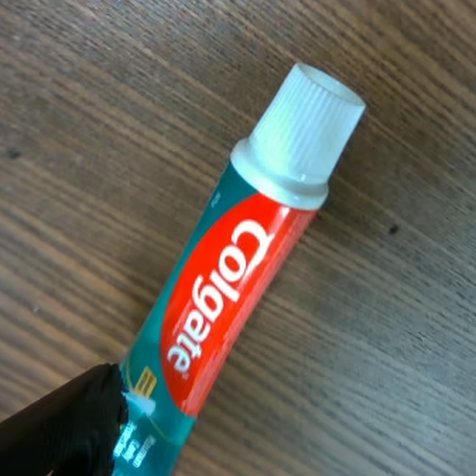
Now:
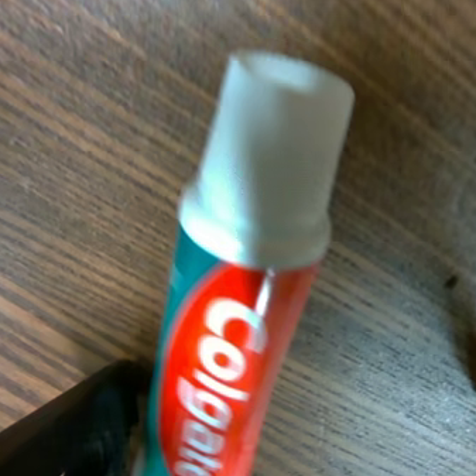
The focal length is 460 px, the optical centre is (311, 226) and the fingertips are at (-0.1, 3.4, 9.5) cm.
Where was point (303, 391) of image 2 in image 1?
[286, 322]
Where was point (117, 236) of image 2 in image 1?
[144, 198]
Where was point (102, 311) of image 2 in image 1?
[131, 259]
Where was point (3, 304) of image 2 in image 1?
[55, 254]
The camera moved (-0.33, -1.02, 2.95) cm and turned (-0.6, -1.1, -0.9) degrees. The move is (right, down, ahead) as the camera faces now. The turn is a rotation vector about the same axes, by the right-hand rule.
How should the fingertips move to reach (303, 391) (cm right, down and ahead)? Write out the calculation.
Same point in image 1: (286, 322)
Lens distortion: small
With the camera's turn undone = (286, 322) rotated by (0.6, 1.1, 0.9) degrees = (293, 317)
Parallax in y = 317 - 391 = -74 px
Pixels from centre = 317 - 226 = 91 px
Depth = (focal length * move down - pixels from centre * move ahead) / parallax = (460 * (-1.02) - 91 * 2.95) / (-74) = (-469.2 - 268.45) / (-74) = -737.65 / (-74) = 10.0 cm
Right of the camera = (x - centre x) * depth / focal length = (303 - 311) * 10.0 / 460 = -0.2 cm
Down from the camera = (y - centre y) * depth / focal length = (391 - 226) * 10.0 / 460 = 3.6 cm
From the fingertips = (right, down, depth) - fingertips = (-0.2, 3.6, 10.0) - (-0.1, 3.4, 9.5) = (-0.1, 0.2, 0.5) cm
Between the fingers? yes
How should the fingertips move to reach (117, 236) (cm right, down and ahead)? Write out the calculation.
Same point in image 1: (144, 198)
Lens distortion: small
With the camera's turn undone = (144, 198) rotated by (0.6, 1.1, 0.9) degrees = (154, 191)
Parallax in y = 191 - 236 = -45 px
Pixels from centre = 191 - 226 = -35 px
Depth = (focal length * move down - pixels from centre * move ahead) / parallax = (460 * (-1.02) - (-35) * 2.95) / (-45) = (-469.2 - (-103.25)) / (-45) = -365.95 / (-45) = 8.1 cm
Right of the camera = (x - centre x) * depth / focal length = (117 - 311) * 8.1 / 460 = -3.4 cm
Down from the camera = (y - centre y) * depth / focal length = (236 - 226) * 8.1 / 460 = 0.2 cm
From the fingertips = (right, down, depth) - fingertips = (-3.4, 0.2, 8.1) - (-0.1, 3.4, 9.5) = (-3.3, -3.2, -1.4) cm
Between the fingers? no
